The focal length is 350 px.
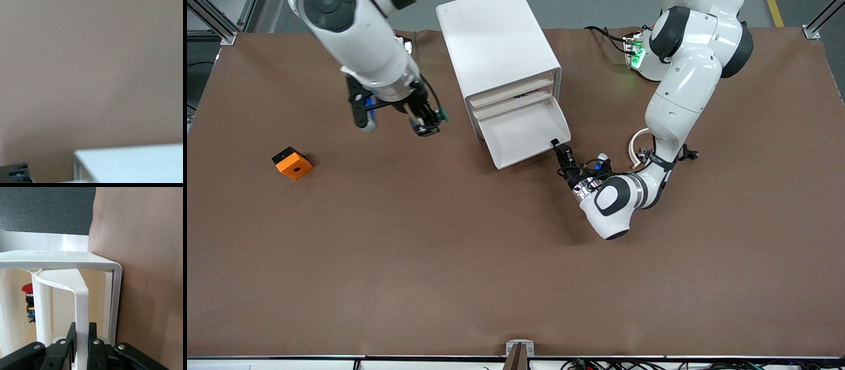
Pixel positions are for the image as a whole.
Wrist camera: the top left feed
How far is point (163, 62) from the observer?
57.4 cm

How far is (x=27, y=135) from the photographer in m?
0.530

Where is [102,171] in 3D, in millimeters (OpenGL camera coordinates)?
(14, -103, -454)

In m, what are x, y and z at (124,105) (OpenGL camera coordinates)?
(0.049, -0.023, -0.566)

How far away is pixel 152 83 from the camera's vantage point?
0.574 meters

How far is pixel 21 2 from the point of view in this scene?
19.74 inches

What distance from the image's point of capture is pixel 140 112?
575 mm

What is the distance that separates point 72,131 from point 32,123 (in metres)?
0.065

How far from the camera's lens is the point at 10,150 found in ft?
1.724

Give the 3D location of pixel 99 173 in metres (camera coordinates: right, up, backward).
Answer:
(0.010, -0.105, -0.445)

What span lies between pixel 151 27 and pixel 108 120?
6.05 inches

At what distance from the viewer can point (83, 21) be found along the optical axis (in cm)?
53.0

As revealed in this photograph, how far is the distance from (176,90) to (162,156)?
0.117 m

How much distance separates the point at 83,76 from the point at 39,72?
0.066 meters

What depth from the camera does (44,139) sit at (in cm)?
53.9

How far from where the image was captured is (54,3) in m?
0.515
